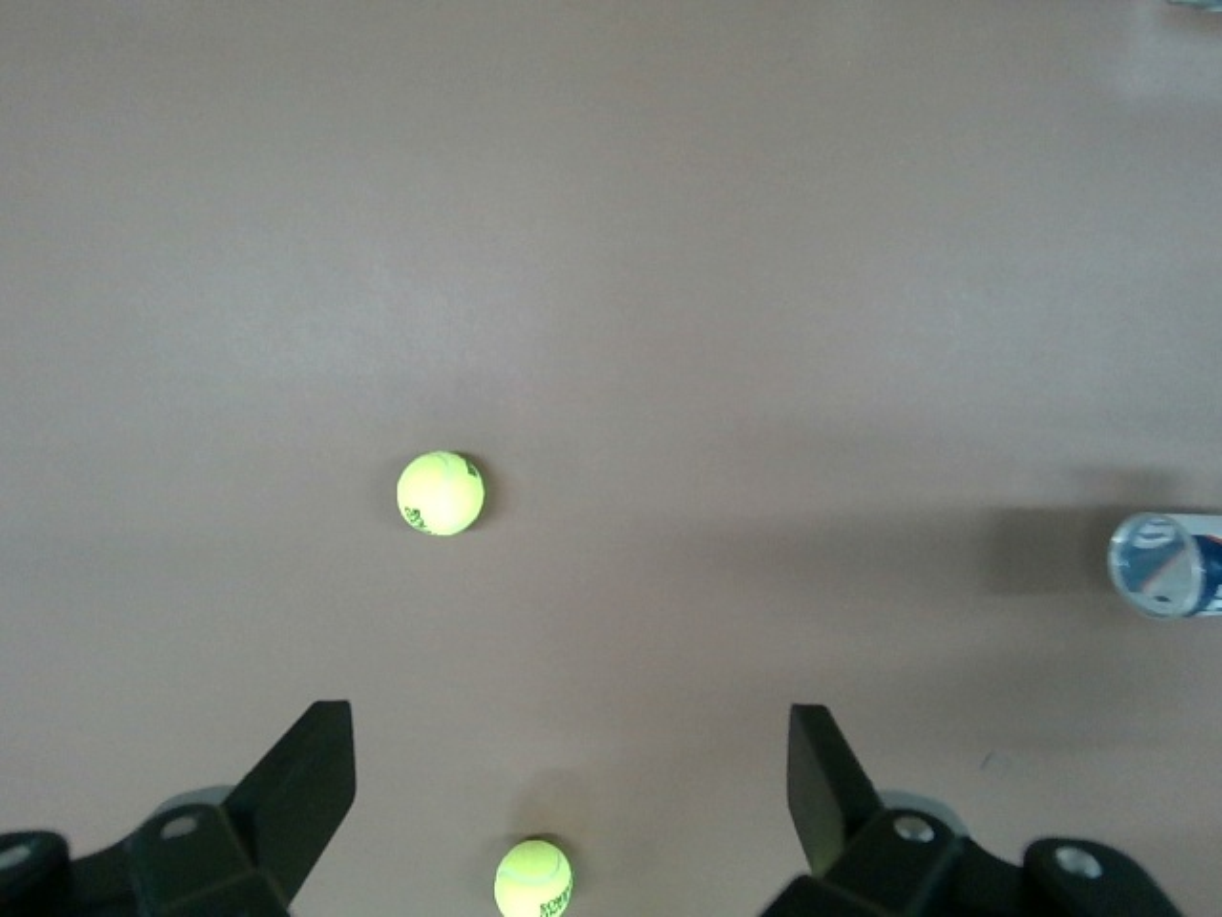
If a crop box centered on the tennis ball seen at (x=440, y=486) were slid until it was centered on the can seen at (x=1165, y=554), would it slide right or left? -> right
Seen by the camera, which item is not farther right, the tennis ball seen at (x=440, y=486) or the can seen at (x=1165, y=554)? -> the tennis ball
